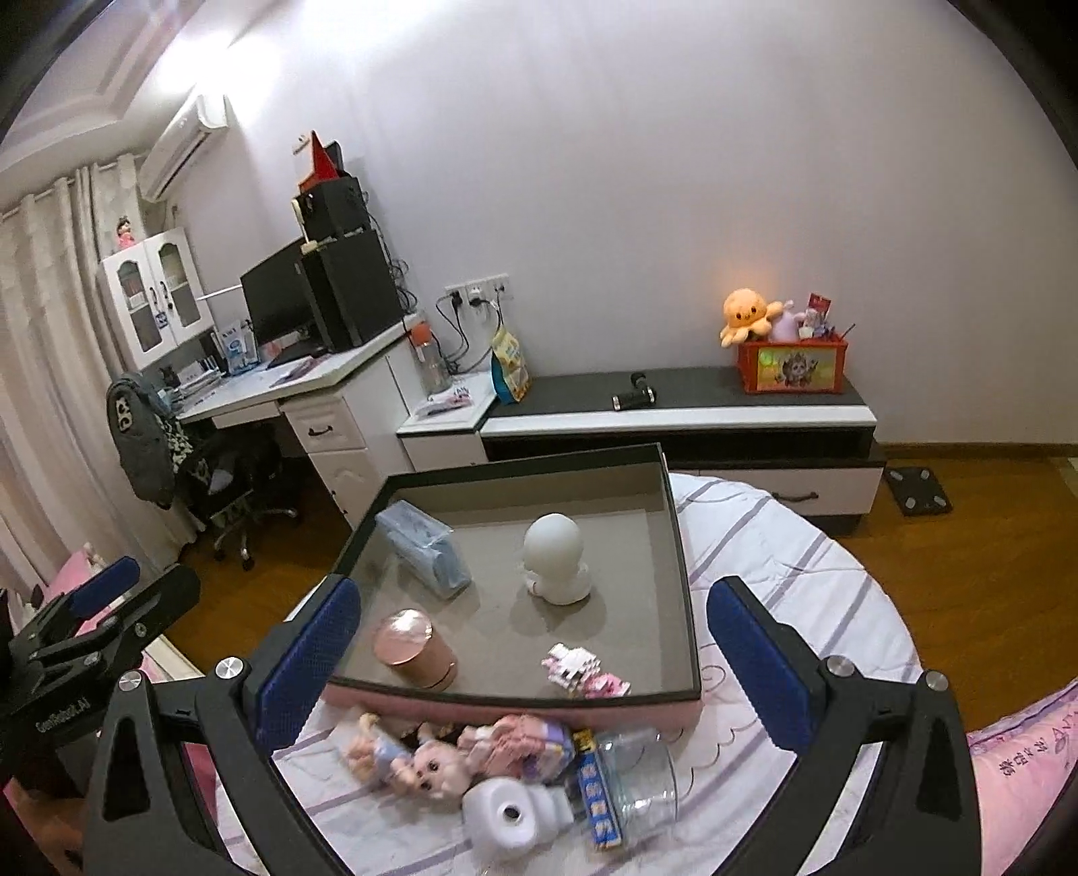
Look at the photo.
- Identify whichever of the white gadget and the pink cylinder jar lies farther from the camera.
= pink cylinder jar
- Judging by the image, how wide do you think the white round robot toy is (millimeters)?
= 42
- Do you think the monitor or the red toy crate is closer to the camera?
= red toy crate
- Given the white round robot toy and the office chair, return the one closer to the camera.
= white round robot toy
